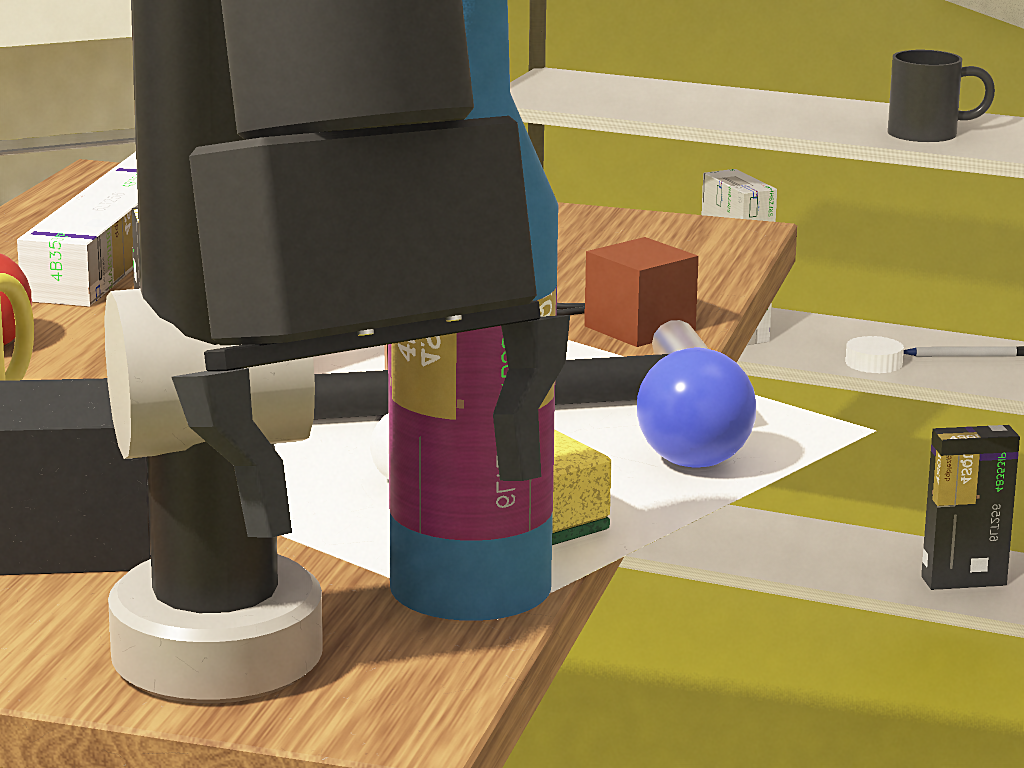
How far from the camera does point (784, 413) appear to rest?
54.90 inches

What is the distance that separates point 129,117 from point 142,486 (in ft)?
5.241

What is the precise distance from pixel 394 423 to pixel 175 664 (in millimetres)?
154

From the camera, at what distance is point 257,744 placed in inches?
40.74

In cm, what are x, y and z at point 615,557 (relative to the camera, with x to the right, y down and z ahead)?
(5.0, 8.4, 121.2)

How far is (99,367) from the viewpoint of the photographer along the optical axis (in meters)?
1.452

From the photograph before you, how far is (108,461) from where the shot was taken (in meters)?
1.170

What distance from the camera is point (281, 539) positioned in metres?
1.228

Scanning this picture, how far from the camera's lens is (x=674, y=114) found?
105.04 inches

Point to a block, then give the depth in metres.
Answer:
(639,289), 1.482 metres

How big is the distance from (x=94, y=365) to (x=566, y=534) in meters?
0.363

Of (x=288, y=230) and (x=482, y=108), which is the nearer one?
(x=288, y=230)

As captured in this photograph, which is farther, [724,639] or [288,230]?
[724,639]

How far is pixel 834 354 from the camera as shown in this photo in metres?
2.708

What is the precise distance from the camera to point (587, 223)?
1.731m

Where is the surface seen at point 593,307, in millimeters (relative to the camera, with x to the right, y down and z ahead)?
(49, -46, 1519)

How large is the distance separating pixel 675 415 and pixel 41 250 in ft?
1.525

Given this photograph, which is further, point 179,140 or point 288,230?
point 179,140
